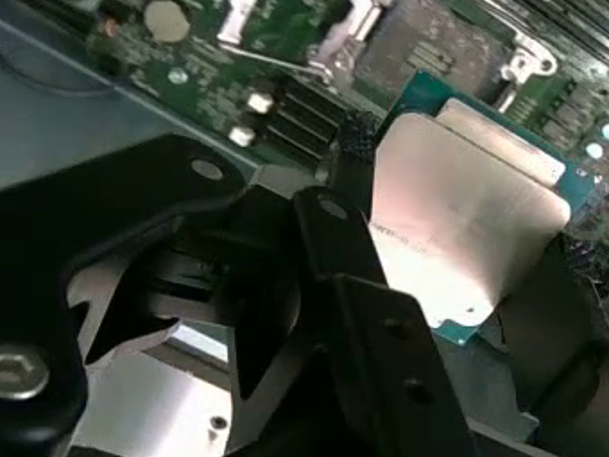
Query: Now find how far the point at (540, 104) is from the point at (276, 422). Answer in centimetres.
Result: 28.6 cm
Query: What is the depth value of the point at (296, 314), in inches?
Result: 3.9 in
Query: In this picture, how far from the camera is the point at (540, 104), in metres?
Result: 0.338 m
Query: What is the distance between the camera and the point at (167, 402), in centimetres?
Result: 43.4 cm
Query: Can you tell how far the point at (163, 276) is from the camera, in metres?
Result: 0.104 m
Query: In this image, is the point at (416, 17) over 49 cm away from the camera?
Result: no
